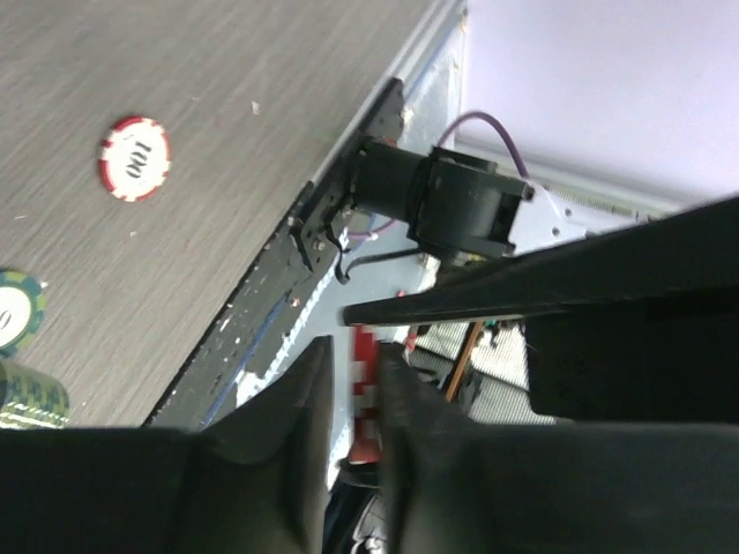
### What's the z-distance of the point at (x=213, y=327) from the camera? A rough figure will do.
35 cm

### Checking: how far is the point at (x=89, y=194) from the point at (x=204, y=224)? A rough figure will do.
9 cm

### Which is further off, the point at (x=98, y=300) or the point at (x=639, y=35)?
The point at (x=639, y=35)

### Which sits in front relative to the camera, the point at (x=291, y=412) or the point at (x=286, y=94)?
The point at (x=291, y=412)

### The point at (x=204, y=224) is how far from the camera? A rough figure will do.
30 cm

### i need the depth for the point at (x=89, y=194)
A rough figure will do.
22 cm

